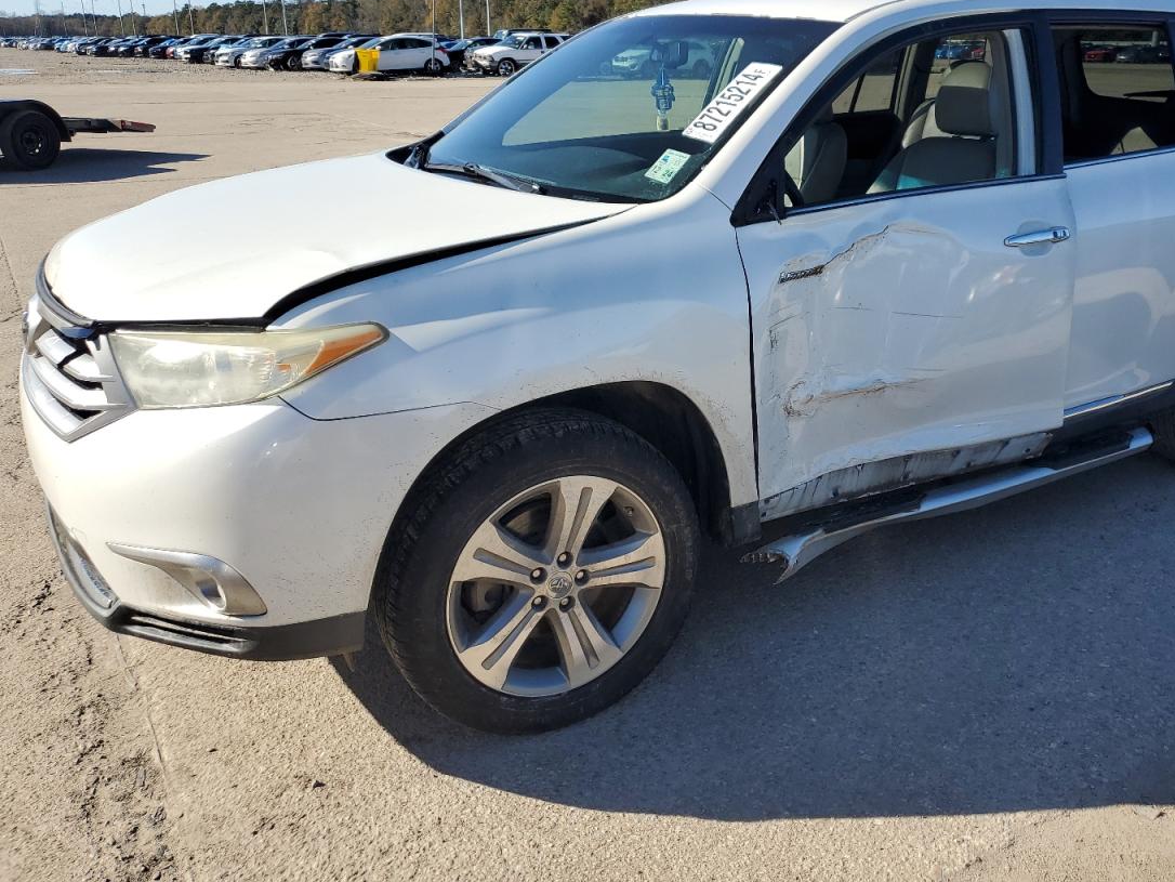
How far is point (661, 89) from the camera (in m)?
3.623
